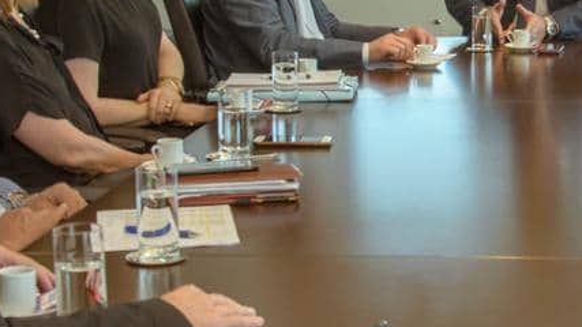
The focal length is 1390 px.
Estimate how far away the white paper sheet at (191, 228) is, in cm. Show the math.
Opposite edges: (100, 232), (236, 224)
Real span across the view ~ 22.7 cm
Span in pixels = sqrt((236 - 100)**2 + (232 - 224)**2) = 136 px
Depth = focal length * real span / span in pixels = 1390 * 22.7 / 136 = 232.0 cm
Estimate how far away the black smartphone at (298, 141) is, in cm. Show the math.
Opposite edges: (253, 141), (333, 141)
Real span across the view ~ 17.8 cm
Span in pixels = 333 - 253 = 80 px
Depth = focal length * real span / span in pixels = 1390 * 17.8 / 80 = 309.3 cm
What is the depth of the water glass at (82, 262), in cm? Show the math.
Opposite edges: (74, 221), (81, 311)
Real span across the view ~ 11.7 cm
Span in pixels = sqrt((81 - 74)**2 + (311 - 221)**2) = 90 px
Depth = focal length * real span / span in pixels = 1390 * 11.7 / 90 = 180.7 cm
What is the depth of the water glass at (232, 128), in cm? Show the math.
Opposite edges: (234, 89), (234, 160)
Real span across the view ~ 15.1 cm
Span in pixels = 160 - 89 = 71 px
Depth = focal length * real span / span in pixels = 1390 * 15.1 / 71 = 295.6 cm
